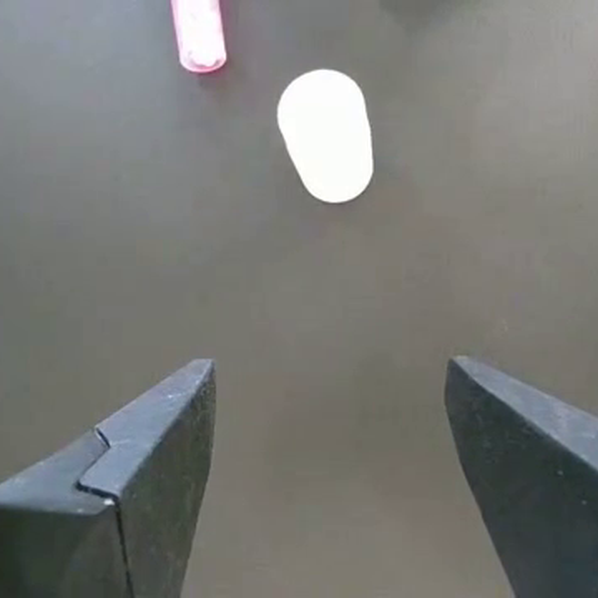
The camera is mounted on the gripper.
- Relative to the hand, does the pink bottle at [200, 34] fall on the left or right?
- Going by the photo, left.
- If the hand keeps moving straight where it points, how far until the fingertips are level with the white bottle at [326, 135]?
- Looks like 106 mm.
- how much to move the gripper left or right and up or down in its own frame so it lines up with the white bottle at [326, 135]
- You'd move 1 mm right and 43 mm up.
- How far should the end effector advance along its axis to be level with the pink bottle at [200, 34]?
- Estimated 189 mm.
